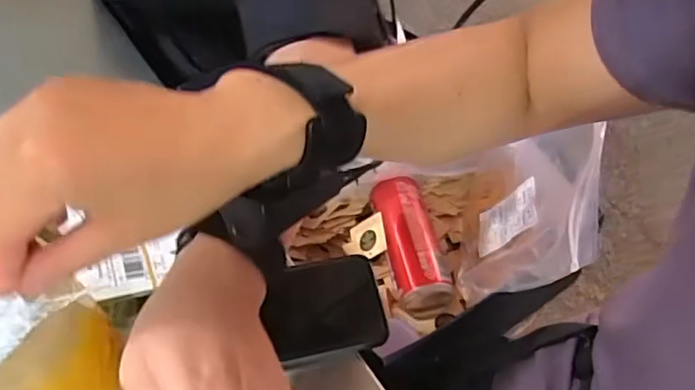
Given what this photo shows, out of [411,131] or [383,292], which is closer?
[411,131]

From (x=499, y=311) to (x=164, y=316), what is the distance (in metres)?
0.257

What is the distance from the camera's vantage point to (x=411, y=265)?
1.726ft

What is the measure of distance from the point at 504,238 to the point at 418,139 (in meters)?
0.210

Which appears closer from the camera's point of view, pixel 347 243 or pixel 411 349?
pixel 411 349

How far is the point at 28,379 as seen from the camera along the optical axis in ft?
0.955

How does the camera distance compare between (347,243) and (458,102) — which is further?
(347,243)

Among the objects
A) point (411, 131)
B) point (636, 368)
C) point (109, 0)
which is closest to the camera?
point (636, 368)

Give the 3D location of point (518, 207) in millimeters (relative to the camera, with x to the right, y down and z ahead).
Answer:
(155, 11, 505)

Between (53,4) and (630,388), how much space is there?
1.028 metres

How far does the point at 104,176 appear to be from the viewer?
22.7cm

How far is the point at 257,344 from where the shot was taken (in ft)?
0.995

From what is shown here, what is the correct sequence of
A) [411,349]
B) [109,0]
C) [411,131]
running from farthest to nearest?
[109,0], [411,349], [411,131]

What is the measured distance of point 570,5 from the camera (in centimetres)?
32.1

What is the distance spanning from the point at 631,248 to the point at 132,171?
1.273 m

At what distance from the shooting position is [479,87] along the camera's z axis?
33.8cm

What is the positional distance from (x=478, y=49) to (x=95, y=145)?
8.43 inches

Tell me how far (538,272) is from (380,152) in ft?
0.620

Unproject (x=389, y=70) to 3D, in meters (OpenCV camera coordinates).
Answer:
(0.024, -0.067, 0.320)

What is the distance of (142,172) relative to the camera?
0.764 ft

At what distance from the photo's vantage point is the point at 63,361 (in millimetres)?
303

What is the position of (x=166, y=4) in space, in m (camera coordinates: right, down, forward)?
(-0.170, -0.181, 0.596)

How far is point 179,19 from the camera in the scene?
633mm
